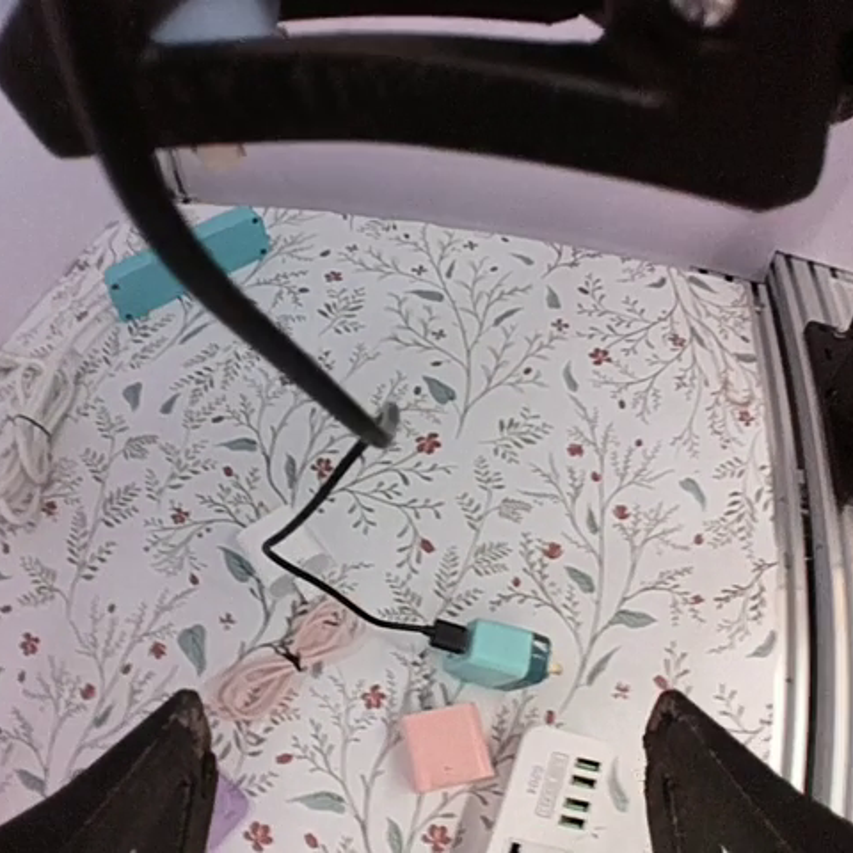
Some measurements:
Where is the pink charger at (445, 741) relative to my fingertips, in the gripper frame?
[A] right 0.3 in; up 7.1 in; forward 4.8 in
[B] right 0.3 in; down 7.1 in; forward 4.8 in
B
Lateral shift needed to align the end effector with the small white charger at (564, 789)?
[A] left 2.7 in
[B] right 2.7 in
B
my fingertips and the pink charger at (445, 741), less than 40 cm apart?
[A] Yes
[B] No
A
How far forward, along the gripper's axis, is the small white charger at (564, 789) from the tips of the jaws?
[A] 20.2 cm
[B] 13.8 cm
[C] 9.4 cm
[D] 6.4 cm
C
